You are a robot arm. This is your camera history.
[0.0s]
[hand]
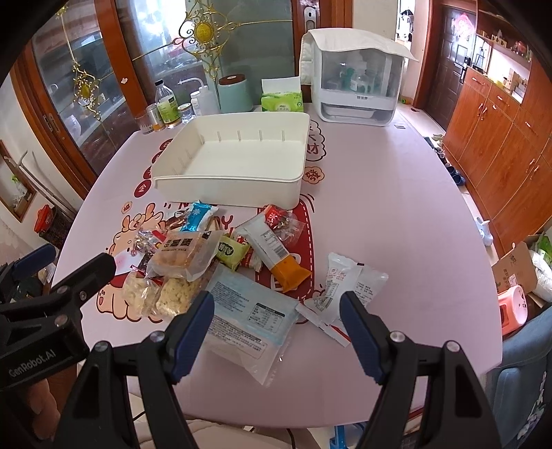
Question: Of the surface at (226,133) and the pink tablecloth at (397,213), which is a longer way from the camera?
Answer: surface at (226,133)

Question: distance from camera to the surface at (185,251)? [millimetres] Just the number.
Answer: 276

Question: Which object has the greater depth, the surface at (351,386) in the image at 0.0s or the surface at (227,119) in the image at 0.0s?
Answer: surface at (227,119) in the image at 0.0s

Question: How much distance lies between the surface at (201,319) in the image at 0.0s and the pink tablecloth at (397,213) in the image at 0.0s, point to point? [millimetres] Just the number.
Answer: 398

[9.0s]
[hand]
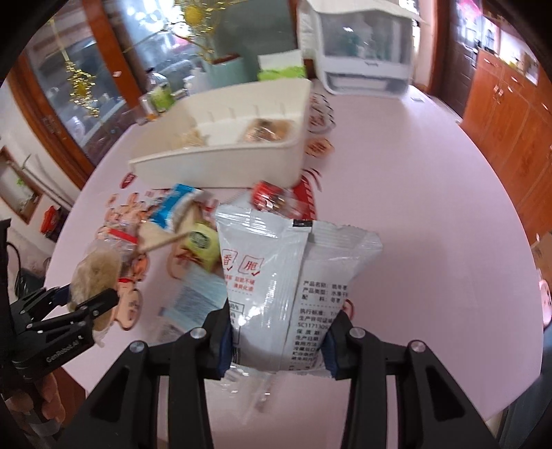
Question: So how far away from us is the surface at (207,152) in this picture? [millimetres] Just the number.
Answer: 243

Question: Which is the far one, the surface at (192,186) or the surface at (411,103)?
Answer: surface at (411,103)

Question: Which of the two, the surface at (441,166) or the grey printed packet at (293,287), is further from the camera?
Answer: surface at (441,166)

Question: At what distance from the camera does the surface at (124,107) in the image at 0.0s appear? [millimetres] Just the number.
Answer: 1234

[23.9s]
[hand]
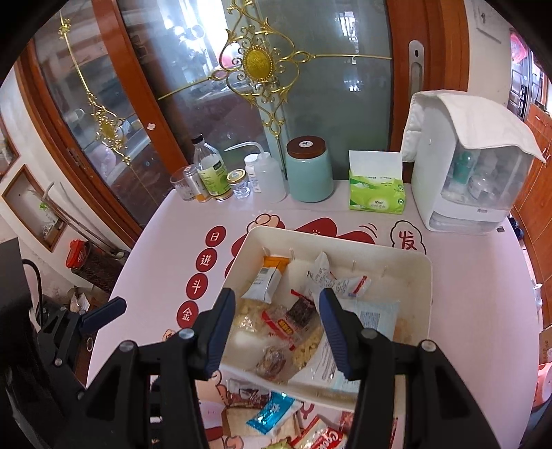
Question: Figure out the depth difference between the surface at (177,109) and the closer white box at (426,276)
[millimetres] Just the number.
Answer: 193

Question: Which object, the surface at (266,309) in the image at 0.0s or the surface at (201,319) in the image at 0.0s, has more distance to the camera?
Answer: surface at (266,309) in the image at 0.0s

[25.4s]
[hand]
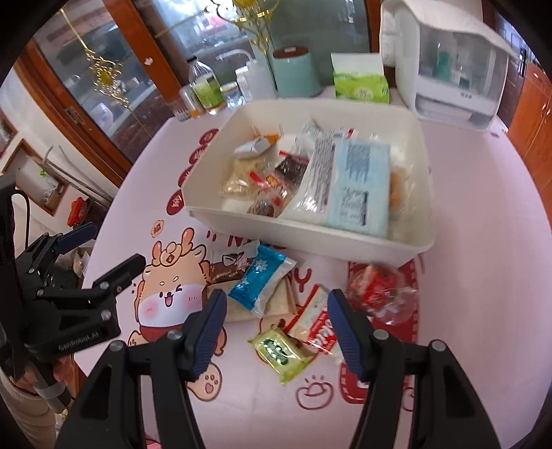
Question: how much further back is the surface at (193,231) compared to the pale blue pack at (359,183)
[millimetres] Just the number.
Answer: 114

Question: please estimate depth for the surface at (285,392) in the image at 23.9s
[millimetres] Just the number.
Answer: 207

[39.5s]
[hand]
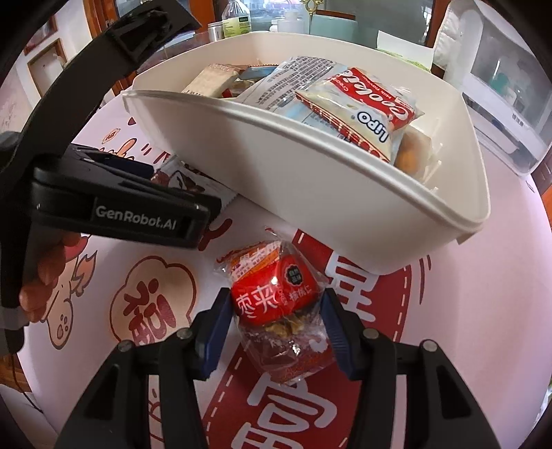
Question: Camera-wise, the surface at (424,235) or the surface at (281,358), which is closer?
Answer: surface at (424,235)

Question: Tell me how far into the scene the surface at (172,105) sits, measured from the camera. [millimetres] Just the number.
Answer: 103

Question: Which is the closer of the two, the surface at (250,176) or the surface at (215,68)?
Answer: surface at (250,176)

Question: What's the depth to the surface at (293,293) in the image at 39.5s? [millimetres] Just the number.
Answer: 101

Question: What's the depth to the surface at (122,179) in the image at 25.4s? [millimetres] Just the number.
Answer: 1033

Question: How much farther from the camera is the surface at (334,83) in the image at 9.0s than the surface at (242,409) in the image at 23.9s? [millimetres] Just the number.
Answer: 161

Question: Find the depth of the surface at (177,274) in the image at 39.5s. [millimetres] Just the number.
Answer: 135

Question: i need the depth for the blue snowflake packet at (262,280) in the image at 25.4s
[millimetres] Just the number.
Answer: 236

